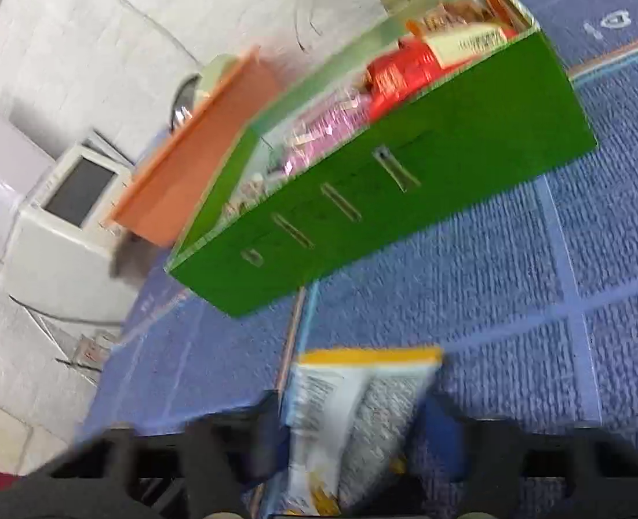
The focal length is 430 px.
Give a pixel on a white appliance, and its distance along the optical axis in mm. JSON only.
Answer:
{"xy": [62, 223], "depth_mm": 713}

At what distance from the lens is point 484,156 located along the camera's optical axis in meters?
0.191

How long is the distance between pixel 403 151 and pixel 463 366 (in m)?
0.102

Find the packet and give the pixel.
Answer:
(352,414)

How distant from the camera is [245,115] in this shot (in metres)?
0.526

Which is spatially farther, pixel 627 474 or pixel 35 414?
pixel 35 414

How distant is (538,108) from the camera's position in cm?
16.6

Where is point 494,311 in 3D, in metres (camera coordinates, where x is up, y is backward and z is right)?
(-0.021, -0.167, 0.072)

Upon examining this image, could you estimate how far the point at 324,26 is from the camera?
0.604 metres

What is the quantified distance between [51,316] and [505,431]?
1135 millimetres

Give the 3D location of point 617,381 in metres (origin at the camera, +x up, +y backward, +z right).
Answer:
(-0.038, -0.111, 0.096)

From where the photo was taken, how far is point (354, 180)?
21.5 cm

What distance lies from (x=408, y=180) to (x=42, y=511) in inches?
7.85

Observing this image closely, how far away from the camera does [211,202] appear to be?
362 millimetres

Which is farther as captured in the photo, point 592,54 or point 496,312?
point 592,54

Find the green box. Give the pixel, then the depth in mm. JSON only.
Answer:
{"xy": [410, 194], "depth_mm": 216}

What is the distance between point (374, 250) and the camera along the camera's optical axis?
252 mm

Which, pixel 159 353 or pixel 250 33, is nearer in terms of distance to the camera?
pixel 159 353

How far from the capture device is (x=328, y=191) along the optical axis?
0.731 feet

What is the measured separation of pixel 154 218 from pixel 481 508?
0.615m
